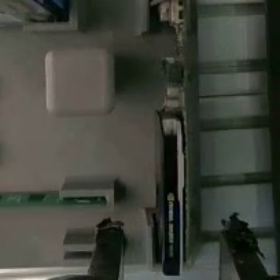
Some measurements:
The range from the camera to the tray at 29,143 is 373 mm.
The depth at the point at 240,273 is 121 mm.
From the viewpoint of this photo, the point at 137,84 is 370 mm away.
The thin dark card at 176,155 and the point at 137,84 are 87 mm apart.
The distance between the lens and the thin dark card at 176,155 is 299 mm.
Seen from the camera, the point at 0,59 lies at a depth of 364 mm.
